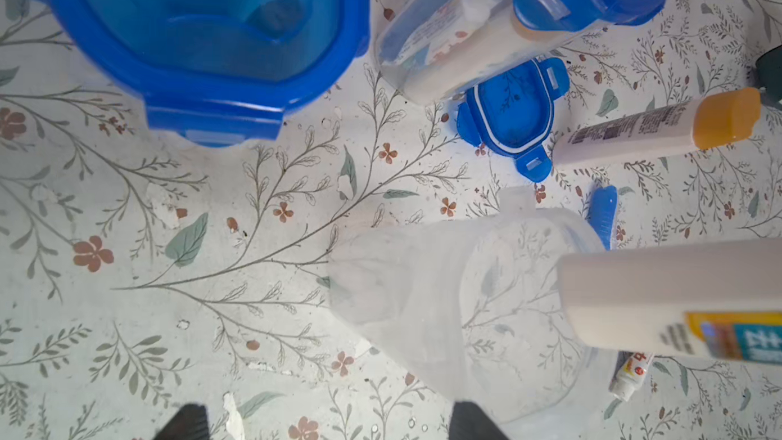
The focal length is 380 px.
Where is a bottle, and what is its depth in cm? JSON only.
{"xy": [711, 121], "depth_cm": 22.9}
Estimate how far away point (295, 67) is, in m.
0.105
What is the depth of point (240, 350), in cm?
23.1
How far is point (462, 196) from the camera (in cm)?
28.7
